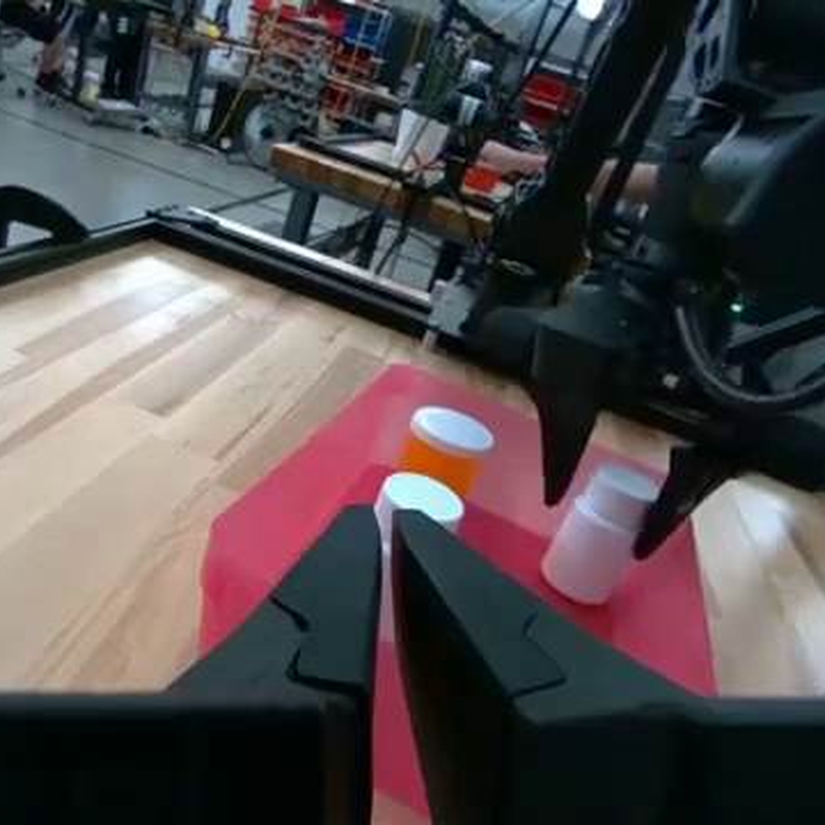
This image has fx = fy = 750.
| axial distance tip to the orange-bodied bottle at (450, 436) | 10.4 inches |
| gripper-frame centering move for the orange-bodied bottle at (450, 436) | right: 2.1 inches, then down: 3.3 inches |
